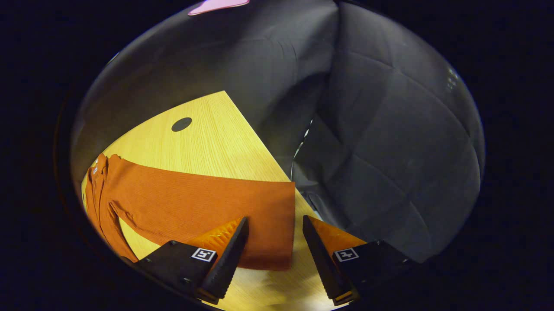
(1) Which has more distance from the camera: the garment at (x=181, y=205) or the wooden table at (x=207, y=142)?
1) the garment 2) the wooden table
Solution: 2) the wooden table
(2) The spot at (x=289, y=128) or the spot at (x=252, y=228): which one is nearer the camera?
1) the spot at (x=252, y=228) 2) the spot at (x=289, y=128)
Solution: 1) the spot at (x=252, y=228)
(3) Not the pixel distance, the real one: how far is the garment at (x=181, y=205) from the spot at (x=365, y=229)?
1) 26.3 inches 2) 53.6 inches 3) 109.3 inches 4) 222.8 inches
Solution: 1) 26.3 inches
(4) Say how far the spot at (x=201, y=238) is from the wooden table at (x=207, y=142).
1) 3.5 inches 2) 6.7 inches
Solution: 2) 6.7 inches
